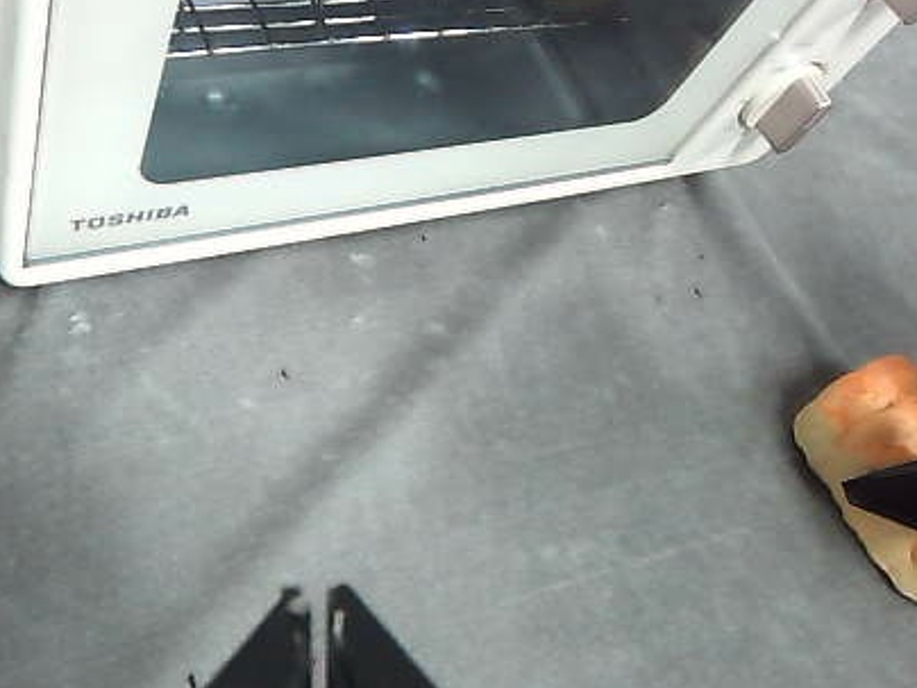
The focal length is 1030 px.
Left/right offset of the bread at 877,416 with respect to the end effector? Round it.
right by 23 cm
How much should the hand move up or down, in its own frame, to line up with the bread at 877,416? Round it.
down by 9 cm
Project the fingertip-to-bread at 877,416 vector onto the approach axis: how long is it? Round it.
27 cm
